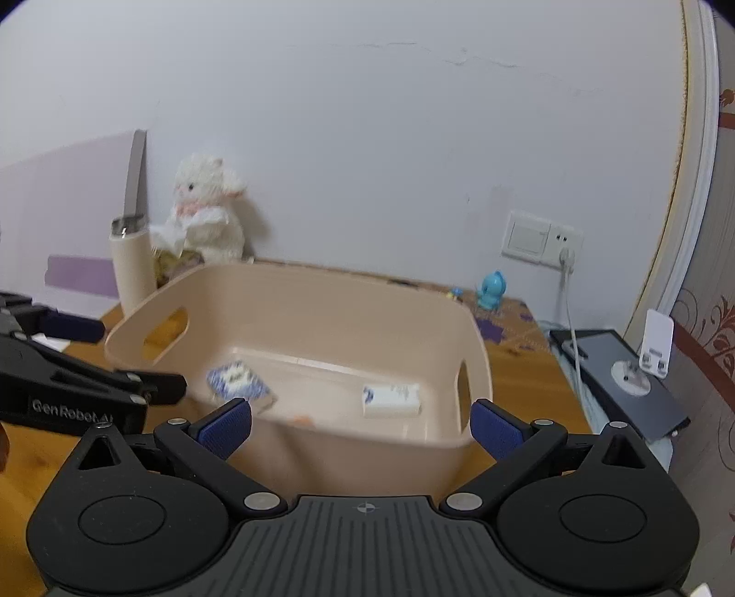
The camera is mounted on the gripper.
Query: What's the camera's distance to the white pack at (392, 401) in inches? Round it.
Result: 14
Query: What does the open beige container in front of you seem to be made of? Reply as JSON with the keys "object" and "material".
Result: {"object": "open beige container", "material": "plastic"}
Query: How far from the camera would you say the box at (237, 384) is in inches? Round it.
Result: 13
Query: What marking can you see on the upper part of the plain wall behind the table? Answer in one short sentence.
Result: There is a thin, uneven crack running across the wall.
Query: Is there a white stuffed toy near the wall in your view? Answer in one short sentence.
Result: Yes, a white stuffed toy is sitting near the wall.
